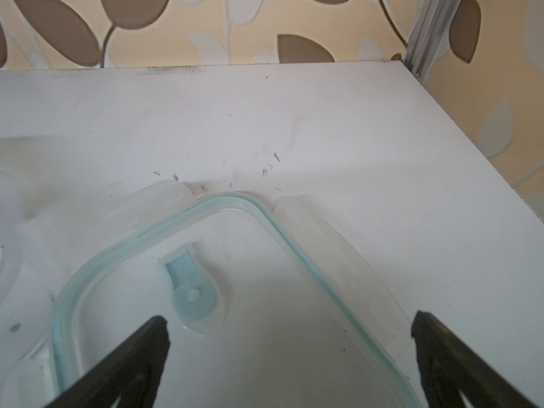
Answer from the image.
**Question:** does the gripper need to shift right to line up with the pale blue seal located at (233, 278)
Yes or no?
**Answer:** No.

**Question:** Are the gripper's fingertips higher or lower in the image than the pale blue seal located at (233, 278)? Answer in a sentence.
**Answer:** In the image, the gripper's fingertips appear lower than the pale blue seal located at (233, 278).

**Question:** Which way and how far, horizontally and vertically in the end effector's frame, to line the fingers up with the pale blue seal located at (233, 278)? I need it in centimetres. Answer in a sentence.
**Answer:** The sideways and vertical offset from the gripper's axis to the pale blue seal located at (233, 278) is 4.0 cm left and 5.0 cm down.

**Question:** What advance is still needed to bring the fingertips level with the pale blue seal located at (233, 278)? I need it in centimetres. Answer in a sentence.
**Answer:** Depth-wise, along the approach, the pale blue seal located at (233, 278) lies in front of the fingers by 7.5 cm.

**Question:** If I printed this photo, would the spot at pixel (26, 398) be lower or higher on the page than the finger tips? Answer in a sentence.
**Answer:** The spot at pixel (26, 398) is lower in the photo.

